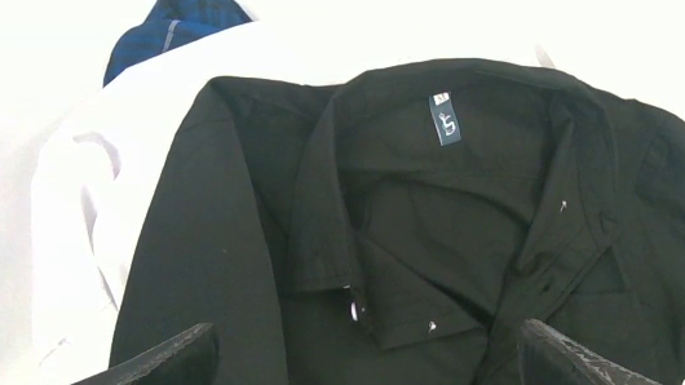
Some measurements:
**gap between jaw tips and the white shirt at (66,230)?**
That's about 265 mm.

